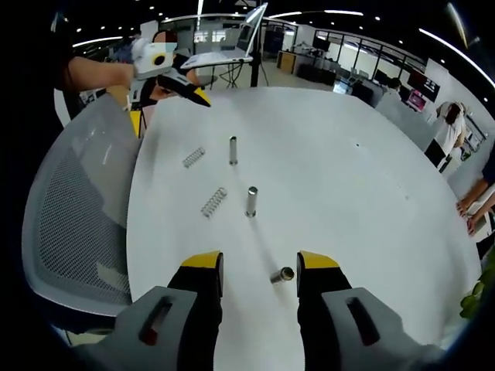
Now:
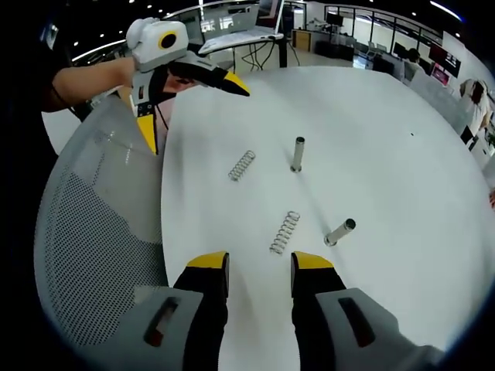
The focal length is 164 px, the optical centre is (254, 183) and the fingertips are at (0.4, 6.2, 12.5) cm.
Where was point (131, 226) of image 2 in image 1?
[105, 203]
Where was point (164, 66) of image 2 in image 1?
[154, 77]
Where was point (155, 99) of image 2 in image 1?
[144, 101]
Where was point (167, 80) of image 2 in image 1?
[154, 88]
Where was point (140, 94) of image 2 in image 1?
[134, 95]
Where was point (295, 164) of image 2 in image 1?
[233, 158]
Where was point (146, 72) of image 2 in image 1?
[141, 80]
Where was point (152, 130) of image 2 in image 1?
[138, 122]
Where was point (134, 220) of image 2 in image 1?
[108, 199]
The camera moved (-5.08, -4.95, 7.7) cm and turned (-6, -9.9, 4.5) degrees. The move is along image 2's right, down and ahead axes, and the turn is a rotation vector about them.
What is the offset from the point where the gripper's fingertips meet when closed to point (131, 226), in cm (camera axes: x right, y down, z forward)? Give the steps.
In image 1: (105, 203)
Lens distortion: too large to triangulate
Depth ≈ 18.5 cm
Right of the camera ≈ -18.1 cm
Down from the camera ≈ 6.3 cm
Offset = (right, down, depth) − fingertips = (-18.1, 6.3, 18.5) − (0.4, 6.2, 12.5) = (-18.5, 0.1, 6.0) cm
Between the fingers? no
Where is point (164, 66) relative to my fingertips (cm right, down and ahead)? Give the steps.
In image 1: (154, 77)
Lens distortion: too large to triangulate
Depth ≈ 15.5 cm
Right of the camera ≈ -12.2 cm
Down from the camera ≈ -15.9 cm
Offset = (right, down, depth) − fingertips = (-12.2, -15.9, 15.5) − (0.4, 6.2, 12.5) = (-12.6, -22.1, 3.0) cm
Between the fingers? no
